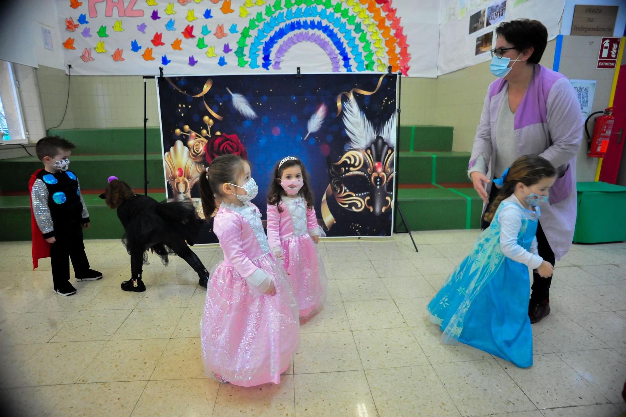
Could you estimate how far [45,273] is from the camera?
2.84m

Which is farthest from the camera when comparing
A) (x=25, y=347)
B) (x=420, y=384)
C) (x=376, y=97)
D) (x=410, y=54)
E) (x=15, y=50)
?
(x=410, y=54)

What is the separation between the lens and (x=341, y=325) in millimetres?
2068

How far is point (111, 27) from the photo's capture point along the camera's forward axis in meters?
4.43

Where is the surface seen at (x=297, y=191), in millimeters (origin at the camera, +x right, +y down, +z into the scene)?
(-93, -97, 2025)

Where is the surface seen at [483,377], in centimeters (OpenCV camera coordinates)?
(80, 79, 162)

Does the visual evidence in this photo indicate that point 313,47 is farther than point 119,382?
Yes

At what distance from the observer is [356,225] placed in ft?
11.2

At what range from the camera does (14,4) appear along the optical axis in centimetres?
61

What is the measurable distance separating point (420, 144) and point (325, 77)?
228 cm

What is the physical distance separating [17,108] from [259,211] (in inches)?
171

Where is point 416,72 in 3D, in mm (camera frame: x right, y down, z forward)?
(1491, -1948, 4973)

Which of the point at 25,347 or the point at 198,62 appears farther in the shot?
the point at 198,62

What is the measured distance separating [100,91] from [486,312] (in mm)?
5468

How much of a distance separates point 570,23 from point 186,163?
12.0ft

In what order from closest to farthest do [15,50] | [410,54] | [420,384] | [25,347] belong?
[420,384] < [25,347] < [15,50] < [410,54]

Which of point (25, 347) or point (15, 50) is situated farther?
point (15, 50)

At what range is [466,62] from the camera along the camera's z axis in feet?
14.4

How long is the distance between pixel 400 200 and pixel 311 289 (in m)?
1.90

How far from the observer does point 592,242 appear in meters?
3.29

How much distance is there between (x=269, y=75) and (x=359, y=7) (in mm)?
2346

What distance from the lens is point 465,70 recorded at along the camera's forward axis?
14.6 ft

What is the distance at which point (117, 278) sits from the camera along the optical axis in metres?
2.76
